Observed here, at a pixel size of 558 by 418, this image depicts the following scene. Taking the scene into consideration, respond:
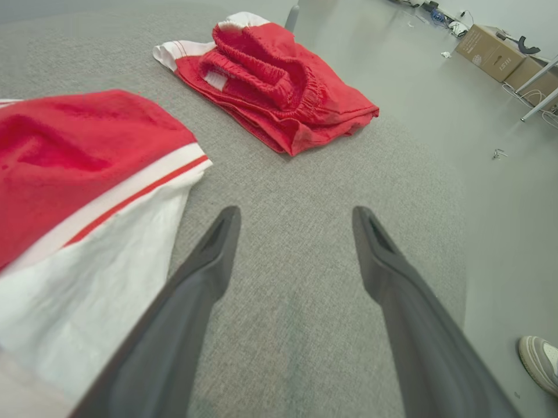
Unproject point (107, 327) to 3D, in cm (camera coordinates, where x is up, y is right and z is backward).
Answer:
(-4.9, -7.2, -12.0)

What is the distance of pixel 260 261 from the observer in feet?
0.559

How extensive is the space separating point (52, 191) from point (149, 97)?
0.129m

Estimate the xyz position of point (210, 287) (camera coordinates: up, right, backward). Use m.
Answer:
(-0.022, -0.019, -0.079)

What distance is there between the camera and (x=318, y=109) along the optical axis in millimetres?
241

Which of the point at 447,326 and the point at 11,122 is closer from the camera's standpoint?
the point at 447,326

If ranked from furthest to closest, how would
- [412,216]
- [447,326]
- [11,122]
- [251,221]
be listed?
1. [412,216]
2. [251,221]
3. [11,122]
4. [447,326]

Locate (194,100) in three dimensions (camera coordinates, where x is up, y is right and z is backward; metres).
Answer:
(0.091, -0.070, -0.235)

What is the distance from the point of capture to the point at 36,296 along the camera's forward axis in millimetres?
104

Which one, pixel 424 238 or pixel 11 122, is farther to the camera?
pixel 424 238

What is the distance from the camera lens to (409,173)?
0.989 feet

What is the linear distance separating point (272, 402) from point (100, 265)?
0.100m

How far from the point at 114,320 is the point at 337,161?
20.5cm

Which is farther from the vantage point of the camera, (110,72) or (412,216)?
(412,216)

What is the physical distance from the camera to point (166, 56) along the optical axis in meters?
0.238

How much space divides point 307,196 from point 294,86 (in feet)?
0.314

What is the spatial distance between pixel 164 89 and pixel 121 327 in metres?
0.187

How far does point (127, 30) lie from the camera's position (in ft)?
0.914

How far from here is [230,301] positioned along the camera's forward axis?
15.0cm

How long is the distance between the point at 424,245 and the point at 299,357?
15.8cm

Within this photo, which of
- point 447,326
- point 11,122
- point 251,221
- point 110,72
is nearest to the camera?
point 447,326

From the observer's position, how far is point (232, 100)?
0.230 metres

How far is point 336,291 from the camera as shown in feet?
0.598
